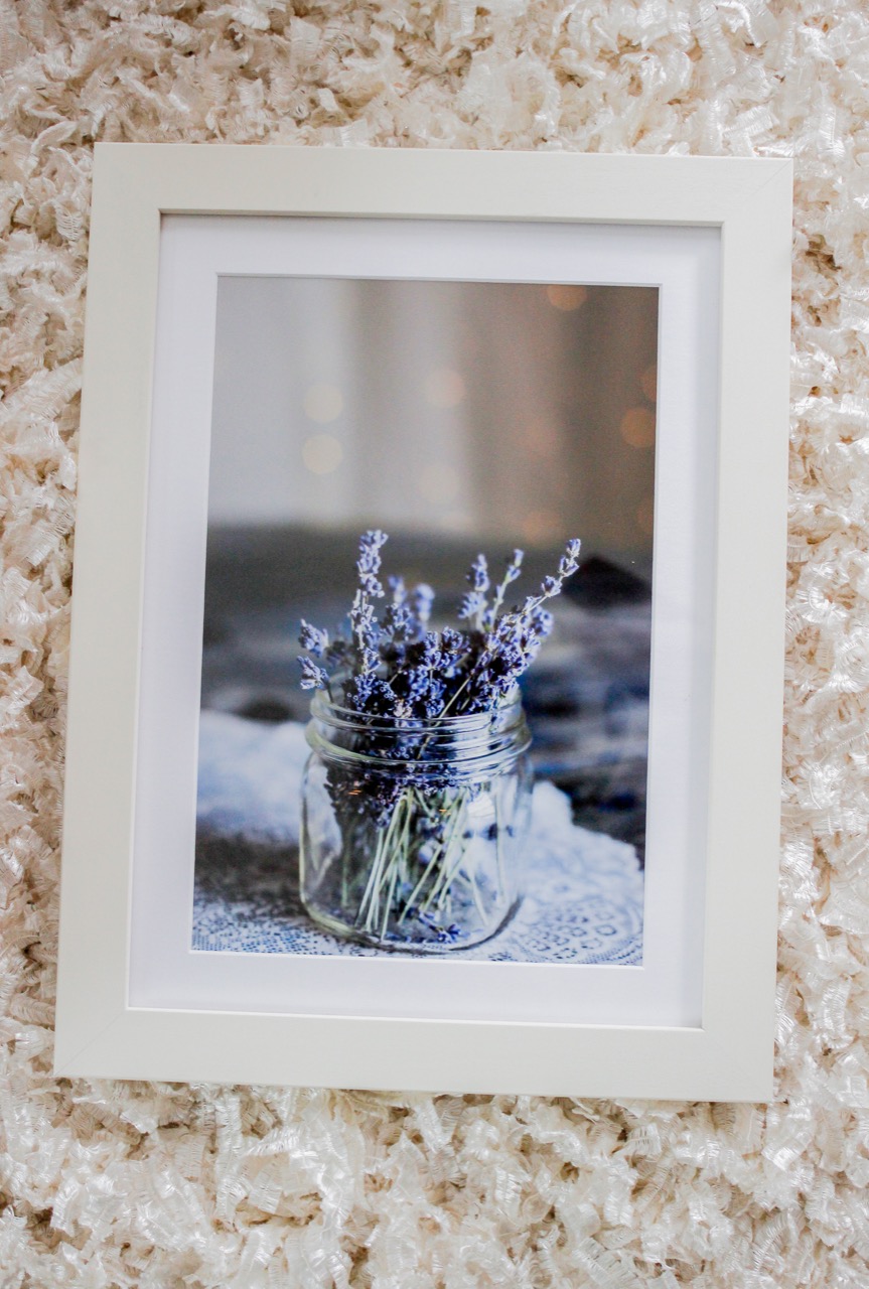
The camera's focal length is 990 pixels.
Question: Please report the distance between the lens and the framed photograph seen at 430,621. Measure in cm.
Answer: 23.1

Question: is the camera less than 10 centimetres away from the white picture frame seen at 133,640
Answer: No

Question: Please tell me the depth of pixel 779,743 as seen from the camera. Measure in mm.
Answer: 230

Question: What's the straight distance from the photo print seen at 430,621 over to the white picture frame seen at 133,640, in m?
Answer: 0.070

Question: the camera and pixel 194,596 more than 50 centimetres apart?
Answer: No

